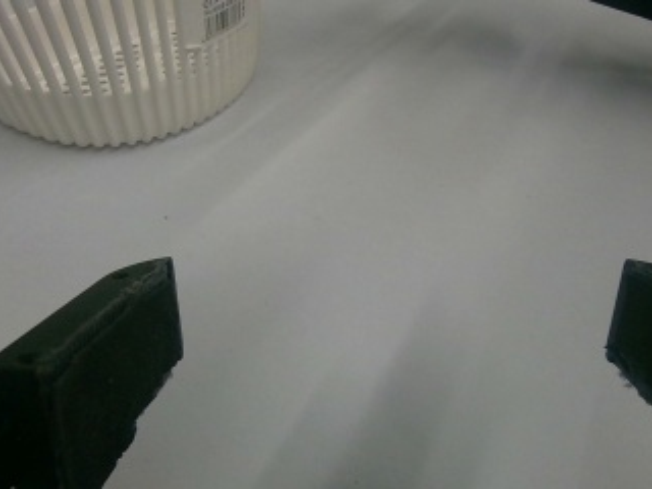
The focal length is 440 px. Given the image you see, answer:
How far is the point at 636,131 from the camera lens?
0.971 ft

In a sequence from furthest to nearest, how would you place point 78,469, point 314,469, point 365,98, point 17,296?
point 365,98, point 17,296, point 314,469, point 78,469

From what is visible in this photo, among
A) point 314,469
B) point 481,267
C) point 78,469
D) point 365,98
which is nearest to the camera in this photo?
point 78,469

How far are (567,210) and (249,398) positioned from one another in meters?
0.191

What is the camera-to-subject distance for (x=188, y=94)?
218 millimetres

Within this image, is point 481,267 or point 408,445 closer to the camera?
point 408,445

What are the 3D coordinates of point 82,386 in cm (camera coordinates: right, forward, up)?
(-3.5, 6.5, -2.0)

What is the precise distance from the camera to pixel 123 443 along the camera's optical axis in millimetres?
75

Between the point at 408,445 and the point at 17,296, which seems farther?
the point at 17,296

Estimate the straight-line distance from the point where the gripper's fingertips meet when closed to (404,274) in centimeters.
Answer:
8.3

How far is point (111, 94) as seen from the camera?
0.197 meters

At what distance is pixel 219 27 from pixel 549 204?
191mm

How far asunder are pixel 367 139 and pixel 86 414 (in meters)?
0.214

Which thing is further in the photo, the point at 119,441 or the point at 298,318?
the point at 298,318

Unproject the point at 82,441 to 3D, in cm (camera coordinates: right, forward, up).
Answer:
(-3.4, 6.5, -2.8)

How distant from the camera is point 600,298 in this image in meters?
0.196

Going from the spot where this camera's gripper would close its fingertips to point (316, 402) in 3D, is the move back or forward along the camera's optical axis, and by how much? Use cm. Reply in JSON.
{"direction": "forward", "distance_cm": 4.0}

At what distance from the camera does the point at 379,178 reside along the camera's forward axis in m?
0.232

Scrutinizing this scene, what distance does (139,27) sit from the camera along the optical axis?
18.2 cm

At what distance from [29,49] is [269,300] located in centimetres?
13.7

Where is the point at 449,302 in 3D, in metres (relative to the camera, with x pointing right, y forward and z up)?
(0.053, 0.185, -0.025)

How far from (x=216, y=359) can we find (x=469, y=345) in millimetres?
97

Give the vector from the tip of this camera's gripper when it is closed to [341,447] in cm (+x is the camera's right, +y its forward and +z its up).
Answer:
(-1.2, 3.1, -5.9)

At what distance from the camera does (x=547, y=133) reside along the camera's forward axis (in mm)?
281

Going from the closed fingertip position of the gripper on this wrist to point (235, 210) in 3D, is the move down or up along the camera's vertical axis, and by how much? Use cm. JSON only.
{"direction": "up", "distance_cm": 2.3}

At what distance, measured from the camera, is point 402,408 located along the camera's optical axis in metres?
0.154

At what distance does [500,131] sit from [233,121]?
0.165m
